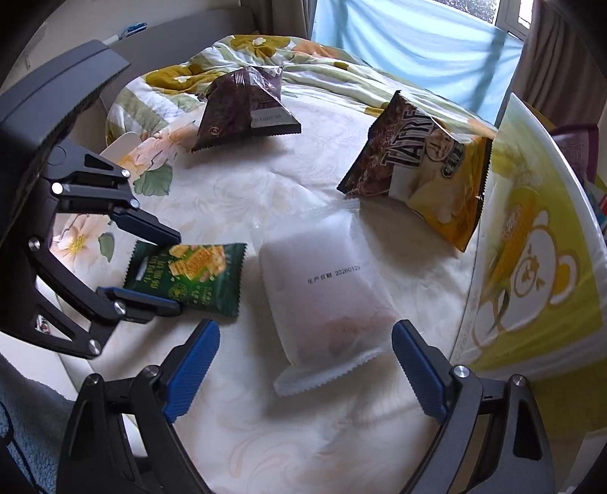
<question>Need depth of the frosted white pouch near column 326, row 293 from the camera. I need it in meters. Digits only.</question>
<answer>0.114</answer>
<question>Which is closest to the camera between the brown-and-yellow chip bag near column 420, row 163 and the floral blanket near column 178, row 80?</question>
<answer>brown-and-yellow chip bag</answer>
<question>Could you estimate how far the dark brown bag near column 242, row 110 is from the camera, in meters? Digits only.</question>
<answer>0.196</answer>
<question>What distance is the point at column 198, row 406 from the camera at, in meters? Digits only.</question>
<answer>0.110</answer>
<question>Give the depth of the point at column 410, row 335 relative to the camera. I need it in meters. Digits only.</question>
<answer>0.091</answer>
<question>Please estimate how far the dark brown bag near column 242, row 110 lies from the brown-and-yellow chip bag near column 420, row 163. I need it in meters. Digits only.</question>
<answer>0.177</answer>
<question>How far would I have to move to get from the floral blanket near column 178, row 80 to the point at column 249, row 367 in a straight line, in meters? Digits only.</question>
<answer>1.075</answer>
